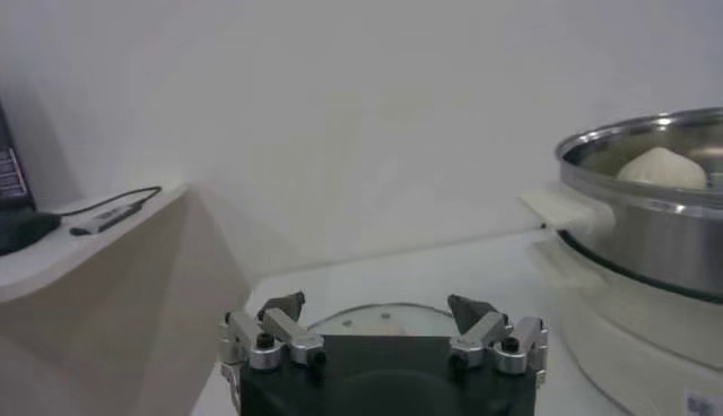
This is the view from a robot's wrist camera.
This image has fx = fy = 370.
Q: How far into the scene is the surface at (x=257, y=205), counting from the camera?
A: Looks like 65 cm.
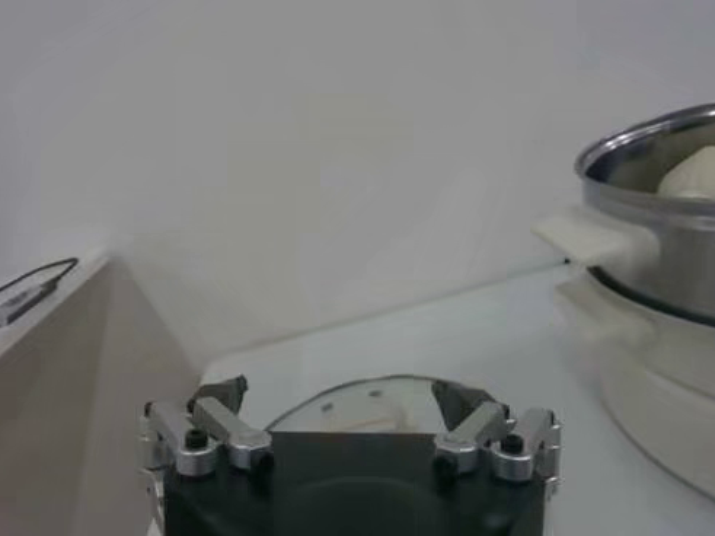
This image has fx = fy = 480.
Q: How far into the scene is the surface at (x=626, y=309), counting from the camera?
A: Looks like 32 cm.
